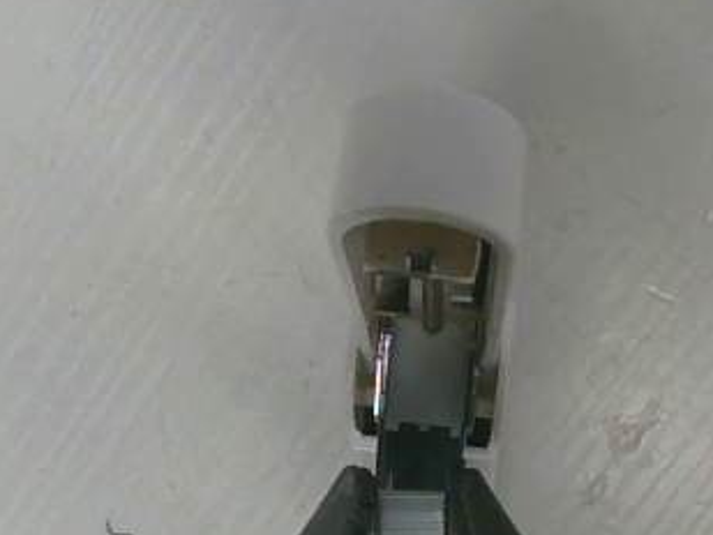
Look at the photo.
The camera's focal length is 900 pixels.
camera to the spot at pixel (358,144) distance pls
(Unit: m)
0.101 meters from the camera.
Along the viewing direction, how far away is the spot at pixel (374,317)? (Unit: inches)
Estimated at 5.4 inches.
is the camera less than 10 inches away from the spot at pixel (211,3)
Yes
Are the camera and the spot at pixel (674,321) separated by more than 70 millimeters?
Yes
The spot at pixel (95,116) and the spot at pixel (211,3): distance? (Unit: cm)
Somewhere around 3.0 centimeters.
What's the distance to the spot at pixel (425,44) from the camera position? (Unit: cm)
The depth is 16.7 centimeters.
